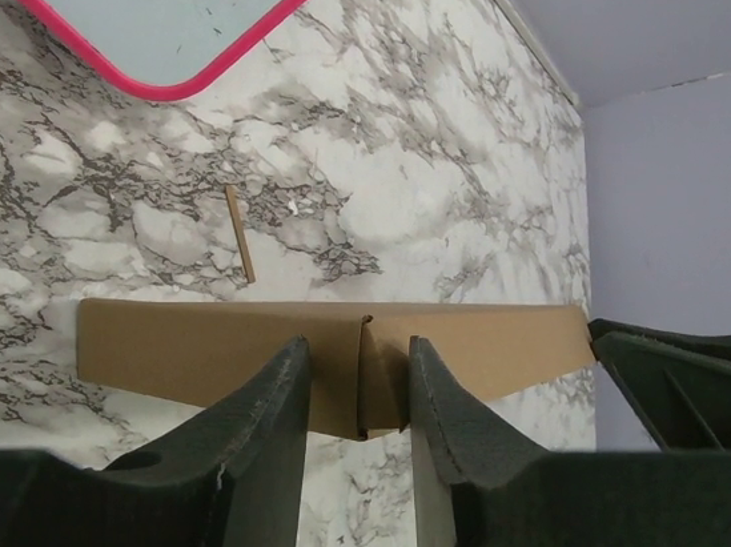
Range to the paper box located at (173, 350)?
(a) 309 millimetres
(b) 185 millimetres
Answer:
b
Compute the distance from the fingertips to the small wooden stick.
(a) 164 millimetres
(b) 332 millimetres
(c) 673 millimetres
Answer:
a
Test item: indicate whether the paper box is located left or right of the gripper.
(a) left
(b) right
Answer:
a
